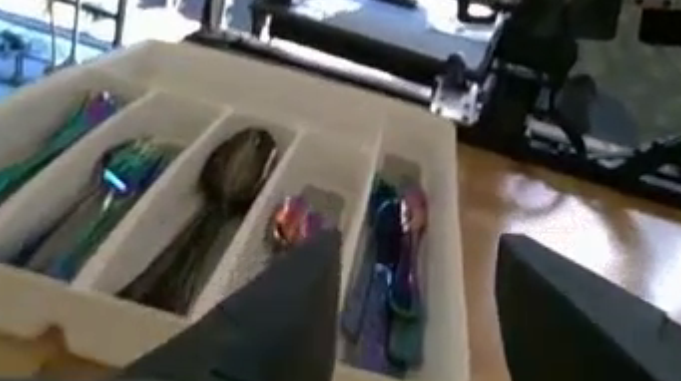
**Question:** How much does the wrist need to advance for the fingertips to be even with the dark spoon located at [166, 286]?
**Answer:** 186 millimetres forward.

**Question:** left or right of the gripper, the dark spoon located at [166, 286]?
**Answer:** Looks like left.

